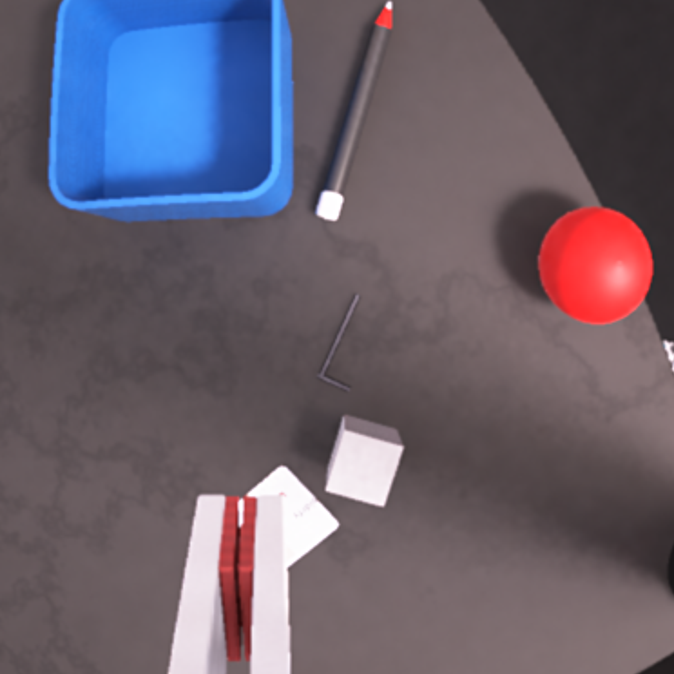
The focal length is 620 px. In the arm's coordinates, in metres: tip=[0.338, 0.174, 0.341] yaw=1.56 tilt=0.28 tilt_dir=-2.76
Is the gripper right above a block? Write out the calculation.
Block: at (363, 461)
Where the gripper would land: (316, 354)
Gap right in the image: about 0.028 m
Gap up in the image: about -0.055 m
Image right, in the arm's axes = (cos(yaw), sin(yaw)) = (cos(1.56), sin(1.56)) = (0.011, 1.000)
Image up, in the arm's axes = (-sin(yaw), cos(yaw)) = (-1.000, 0.011)
Move = gap right * image right + gap up * image up = 0.028 * (0.011, 1.000) + (-0.055) * (-1.000, 0.011) = (0.055, 0.027) m
Goal = tip + move = (0.338, 0.174) + (0.055, 0.027) = (0.393, 0.201) m
Distance to move = sqrt(0.055^2 + 0.027^2) = 0.061 m
Lined up (within 0.02 m)? 0.061 >= 0.02, so no
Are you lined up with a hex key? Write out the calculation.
Hex key: at (334, 346)
Where the gripper would land: (316, 354)
Gap right in the image: about 0.011 m
Gap up in the image: about 0.005 m
Image right, in the arm's axes = (cos(yaw), sin(yaw)) = (cos(1.56), sin(1.56)) = (0.011, 1.000)
Image up, in the arm's axes = (-sin(yaw), cos(yaw)) = (-1.000, 0.011)
Move = gap right * image right + gap up * image up = 0.011 * (0.011, 1.000) + 0.005 * (-1.000, 0.011) = (-0.005, 0.011) m
Goal = tip + move = (0.338, 0.174) + (-0.005, 0.011) = (0.333, 0.185) m
Distance to move = sqrt((-0.005)^2 + 0.011^2) = 0.012 m
Lined up (within 0.02 m)? 0.012 < 0.02, so yes
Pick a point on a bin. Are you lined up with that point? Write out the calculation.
Bin: at (174, 95)
Where the gripper would land: (316, 354)
Gap right in the image: about -0.085 m
Gap up in the image: about 0.165 m
Image right, in the arm's axes = (cos(yaw), sin(yaw)) = (cos(1.56), sin(1.56)) = (0.011, 1.000)
Image up, in the arm's axes = (-sin(yaw), cos(yaw)) = (-1.000, 0.011)
Move = gap right * image right + gap up * image up = -0.085 * (0.011, 1.000) + 0.165 * (-1.000, 0.011) = (-0.166, -0.083) m
Goal = tip + move = (0.338, 0.174) + (-0.166, -0.083) = (0.172, 0.091) m
Distance to move = sqrt((-0.166)^2 + (-0.083)^2) = 0.186 m
Lined up (within 0.02 m)? 0.186 >= 0.02, so no
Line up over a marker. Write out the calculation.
Marker: at (356, 116)
Where the gripper would land: (316, 354)
Gap right in the image: about 0.026 m
Gap up in the image: about 0.141 m
Image right, in the arm's axes = (cos(yaw), sin(yaw)) = (cos(1.56), sin(1.56)) = (0.011, 1.000)
Image up, in the arm's axes = (-sin(yaw), cos(yaw)) = (-1.000, 0.011)
Move = gap right * image right + gap up * image up = 0.026 * (0.011, 1.000) + 0.141 * (-1.000, 0.011) = (-0.141, 0.028) m
Goal = tip + move = (0.338, 0.174) + (-0.141, 0.028) = (0.197, 0.202) m
Distance to move = sqrt((-0.141)^2 + 0.028^2) = 0.144 m
Lined up before the move (within 0.02 m)? 0.144 >= 0.02, so no
